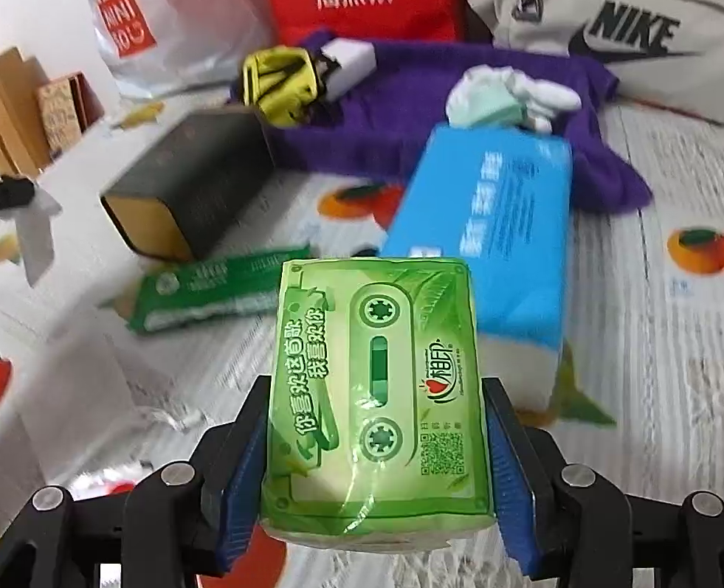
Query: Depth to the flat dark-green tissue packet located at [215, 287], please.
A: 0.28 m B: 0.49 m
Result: A
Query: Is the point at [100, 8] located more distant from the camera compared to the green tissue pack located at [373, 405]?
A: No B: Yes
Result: B
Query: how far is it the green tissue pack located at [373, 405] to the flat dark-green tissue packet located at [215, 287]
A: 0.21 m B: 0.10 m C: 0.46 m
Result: A
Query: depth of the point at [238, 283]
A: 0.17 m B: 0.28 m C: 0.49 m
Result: B
